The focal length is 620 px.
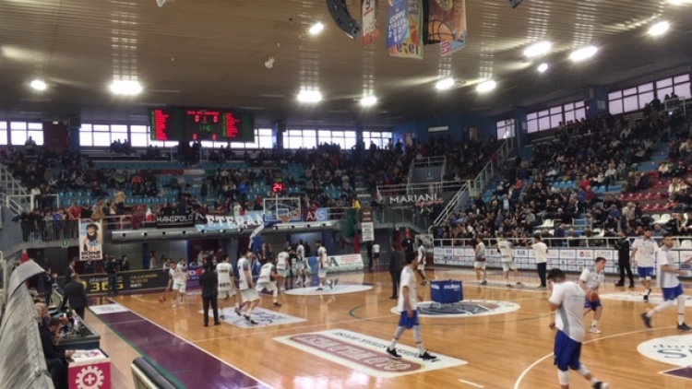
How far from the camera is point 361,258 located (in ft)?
106

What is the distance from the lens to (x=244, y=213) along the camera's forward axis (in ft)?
102

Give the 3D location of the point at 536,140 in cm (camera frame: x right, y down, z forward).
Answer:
(1228, -348, 4016)

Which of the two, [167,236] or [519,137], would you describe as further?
[519,137]

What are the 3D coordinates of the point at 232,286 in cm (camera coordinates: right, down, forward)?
(-306, 248, 1686)

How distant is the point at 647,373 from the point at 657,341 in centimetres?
248

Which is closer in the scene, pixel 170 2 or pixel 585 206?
pixel 170 2

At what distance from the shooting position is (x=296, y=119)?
4197 centimetres

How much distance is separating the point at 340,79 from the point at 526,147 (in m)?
16.3

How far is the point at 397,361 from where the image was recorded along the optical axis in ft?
34.4

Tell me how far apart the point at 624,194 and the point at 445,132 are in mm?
17495

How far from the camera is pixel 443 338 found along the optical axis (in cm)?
1254

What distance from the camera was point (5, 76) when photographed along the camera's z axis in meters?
25.7

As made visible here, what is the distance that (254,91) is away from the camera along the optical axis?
31.1 metres

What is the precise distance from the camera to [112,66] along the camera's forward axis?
24672 mm

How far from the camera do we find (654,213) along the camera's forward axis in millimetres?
24859

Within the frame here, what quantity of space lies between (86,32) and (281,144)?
23.7 m

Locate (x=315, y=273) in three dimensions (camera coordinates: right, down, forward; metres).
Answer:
(-1.58, 4.04, 31.94)

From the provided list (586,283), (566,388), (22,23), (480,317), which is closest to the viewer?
(566,388)

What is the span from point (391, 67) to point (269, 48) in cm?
605

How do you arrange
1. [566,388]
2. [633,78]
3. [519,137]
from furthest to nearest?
[519,137] → [633,78] → [566,388]

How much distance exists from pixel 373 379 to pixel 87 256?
14298mm

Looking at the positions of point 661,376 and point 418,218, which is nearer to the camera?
point 661,376
